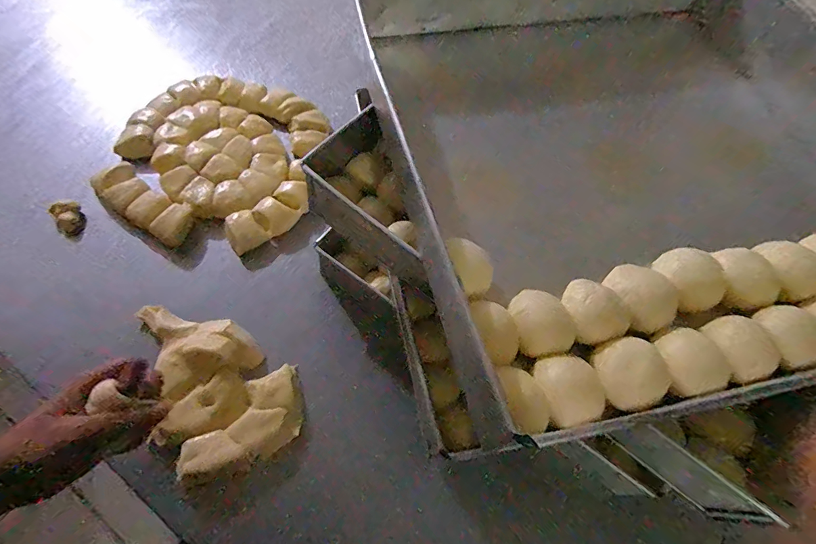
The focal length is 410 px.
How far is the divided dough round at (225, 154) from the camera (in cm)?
57.4
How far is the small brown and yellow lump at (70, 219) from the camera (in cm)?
51.2
